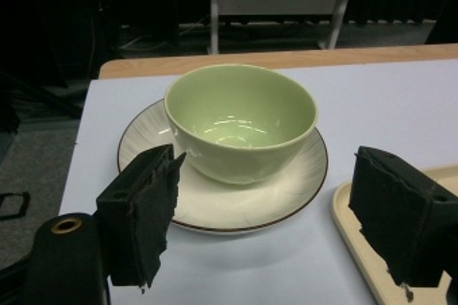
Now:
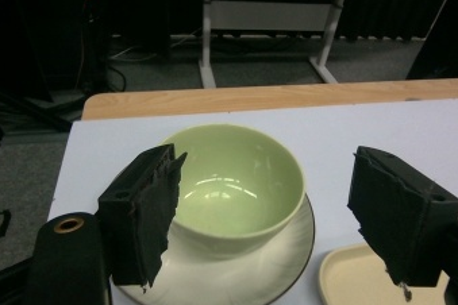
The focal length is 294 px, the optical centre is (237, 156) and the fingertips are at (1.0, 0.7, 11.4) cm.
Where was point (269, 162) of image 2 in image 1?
[281, 98]
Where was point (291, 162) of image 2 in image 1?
[302, 94]
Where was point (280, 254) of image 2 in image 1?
[293, 185]
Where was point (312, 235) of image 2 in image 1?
[325, 165]
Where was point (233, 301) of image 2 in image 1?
[248, 220]
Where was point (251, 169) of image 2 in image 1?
[263, 108]
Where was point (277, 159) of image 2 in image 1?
[288, 94]
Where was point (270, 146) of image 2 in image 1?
[282, 82]
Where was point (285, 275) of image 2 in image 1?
[298, 200]
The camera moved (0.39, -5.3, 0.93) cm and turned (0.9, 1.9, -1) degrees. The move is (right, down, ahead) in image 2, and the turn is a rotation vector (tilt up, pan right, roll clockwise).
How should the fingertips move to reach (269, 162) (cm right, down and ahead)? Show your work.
Match in image 1: (281, 98)
Lens distortion: small
With the camera's turn undone = (281, 98) rotated by (-0.9, -1.9, 1) degrees = (272, 104)
Shift in y = 104 - 162 = -58 px
Pixels from centre = 104 - 156 = -52 px
Depth = (focal length * move down - pixels from centre * move ahead) / shift = (294 * (-5.3) - (-52) * 0.93) / (-58) = (-1558.2 - (-48.36)) / (-58) = -1509.84 / (-58) = 26.0 cm
Right of the camera = (x - centre x) * depth / focal length = (269 - 237) * 26.0 / 294 = 2.8 cm
Down from the camera = (y - centre y) * depth / focal length = (162 - 156) * 26.0 / 294 = 0.5 cm
Offset = (right, down, depth) - fingertips = (2.8, 0.5, 26.0) - (1.0, 0.7, 11.4) = (1.8, -0.2, 14.6) cm
Between the fingers? no
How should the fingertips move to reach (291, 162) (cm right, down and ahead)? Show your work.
Match in image 1: (302, 94)
Lens distortion: small
With the camera's turn undone = (302, 94) rotated by (-0.9, -1.9, 1) degrees = (293, 100)
Shift in y = 100 - 162 = -62 px
Pixels from centre = 100 - 156 = -56 px
Depth = (focal length * move down - pixels from centre * move ahead) / shift = (294 * (-5.3) - (-56) * 0.93) / (-62) = (-1558.2 - (-52.08)) / (-62) = -1506.12 / (-62) = 24.3 cm
Right of the camera = (x - centre x) * depth / focal length = (291 - 237) * 24.3 / 294 = 4.5 cm
Down from the camera = (y - centre y) * depth / focal length = (162 - 156) * 24.3 / 294 = 0.5 cm
Offset = (right, down, depth) - fingertips = (4.5, 0.5, 24.3) - (1.0, 0.7, 11.4) = (3.5, -0.2, 12.9) cm
Between the fingers? no
